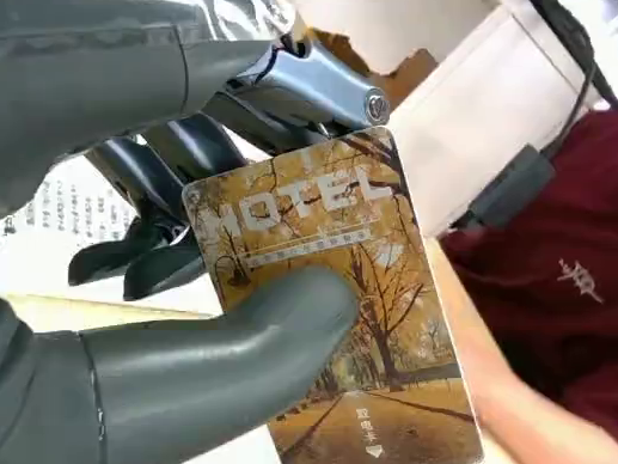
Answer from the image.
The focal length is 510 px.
Please tell me the depth of the spot at (566, 67) as seen from the camera.
Answer: ~47.7 centimeters.
From the camera's point of view, is the spot at (494, 199) or the spot at (360, 37) farther away?
Answer: The spot at (360, 37).
Looking at this photo, what's the depth of the spot at (439, 212)?
Answer: ~58.6 centimeters.
How much is the distance from the spot at (360, 37) to the spot at (439, 212)?
Answer: ~37.5 centimeters.
Now find how far the spot at (566, 67) is from the spot at (494, 199).
Answer: ~19.0 centimeters.
